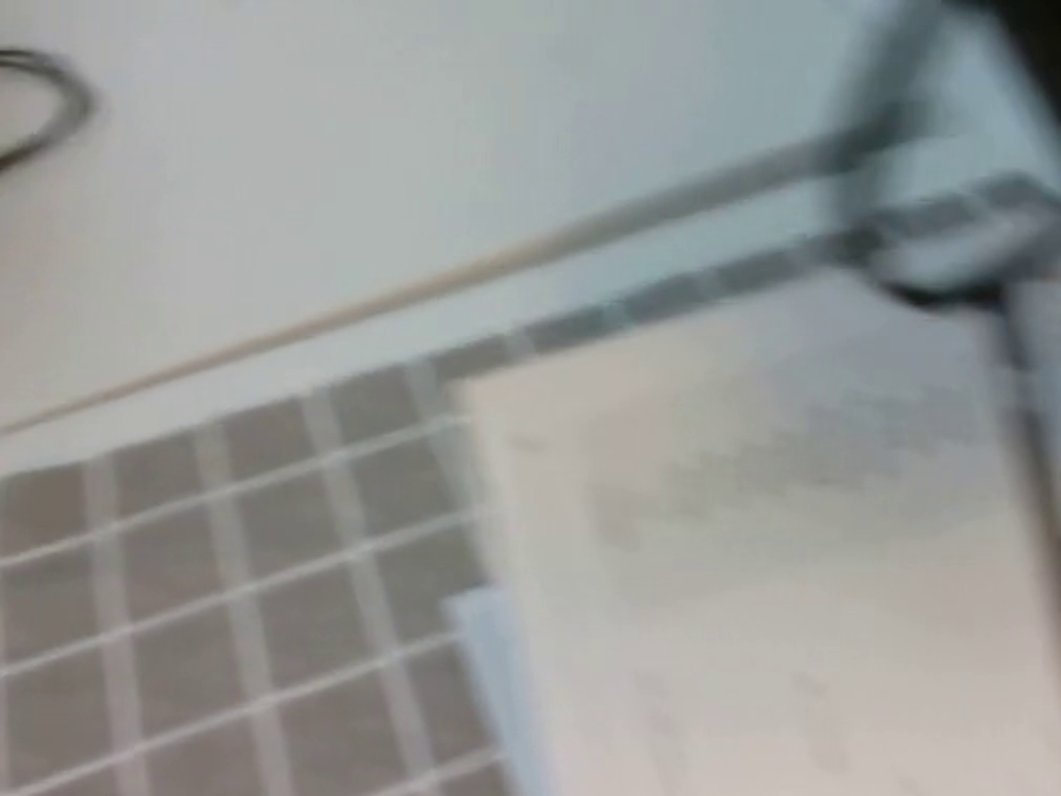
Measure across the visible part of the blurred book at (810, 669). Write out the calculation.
Physical span ~ 14.9 cm
Endpoints: (535, 728), (1055, 618)
Apparent span = sqrt((1055 - 535)**2 + (728 - 618)**2) = 532 px
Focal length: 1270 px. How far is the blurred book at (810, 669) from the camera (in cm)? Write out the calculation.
Distance = focal length * physical span / apparent span = 1270 * 14.9 / 532 = 35.6 cm
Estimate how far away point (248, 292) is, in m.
0.511
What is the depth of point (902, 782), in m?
0.329
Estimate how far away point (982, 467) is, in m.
0.412
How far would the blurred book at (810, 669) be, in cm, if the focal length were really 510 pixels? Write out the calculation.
Distance = focal length * physical span / apparent span = 510 * 14.9 / 532 = 14.3 cm
